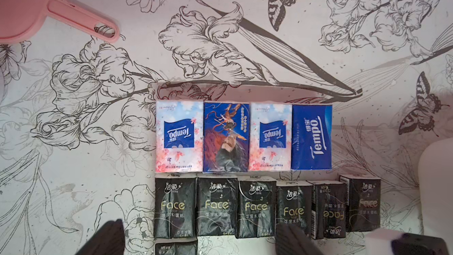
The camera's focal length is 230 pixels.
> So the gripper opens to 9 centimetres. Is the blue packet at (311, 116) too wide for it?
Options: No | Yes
No
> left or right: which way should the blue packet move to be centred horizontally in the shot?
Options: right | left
left
